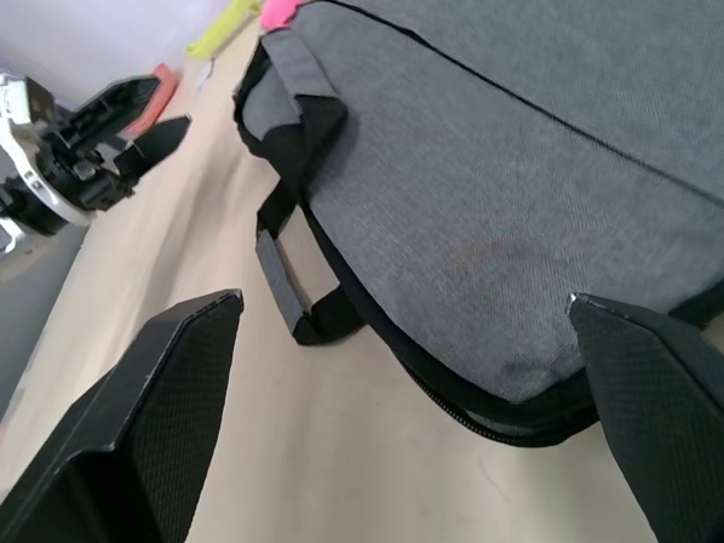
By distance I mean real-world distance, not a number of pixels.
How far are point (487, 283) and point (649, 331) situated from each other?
0.057m

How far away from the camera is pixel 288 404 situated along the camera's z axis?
23.1cm

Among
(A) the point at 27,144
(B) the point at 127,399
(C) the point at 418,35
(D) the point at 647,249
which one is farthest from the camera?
(A) the point at 27,144

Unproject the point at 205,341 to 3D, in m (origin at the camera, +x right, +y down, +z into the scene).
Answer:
(-0.027, 0.012, 0.081)

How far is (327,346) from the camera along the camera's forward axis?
0.760 feet

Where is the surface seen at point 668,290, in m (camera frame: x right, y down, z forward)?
(0.071, 0.004, 0.109)

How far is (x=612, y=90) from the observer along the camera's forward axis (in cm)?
13.1

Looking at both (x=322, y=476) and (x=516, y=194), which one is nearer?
(x=516, y=194)

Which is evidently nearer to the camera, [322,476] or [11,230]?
[322,476]

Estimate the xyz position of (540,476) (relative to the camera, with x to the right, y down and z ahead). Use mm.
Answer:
(50, 58, 134)

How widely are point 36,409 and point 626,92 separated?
63.8 cm

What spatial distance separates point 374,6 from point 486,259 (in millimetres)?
157

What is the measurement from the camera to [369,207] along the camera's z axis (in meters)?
0.167

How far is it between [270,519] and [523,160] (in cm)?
17.6

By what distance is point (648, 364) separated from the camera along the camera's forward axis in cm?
7.5

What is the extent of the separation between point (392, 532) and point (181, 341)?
0.122 metres

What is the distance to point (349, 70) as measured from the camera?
8.23 inches

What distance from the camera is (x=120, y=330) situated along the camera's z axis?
457 millimetres

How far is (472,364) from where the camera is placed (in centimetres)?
12.8

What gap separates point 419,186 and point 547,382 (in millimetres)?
74

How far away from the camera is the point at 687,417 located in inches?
2.60

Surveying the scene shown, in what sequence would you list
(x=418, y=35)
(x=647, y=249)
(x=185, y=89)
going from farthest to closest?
(x=185, y=89) → (x=418, y=35) → (x=647, y=249)

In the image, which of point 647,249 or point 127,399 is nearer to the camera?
point 127,399
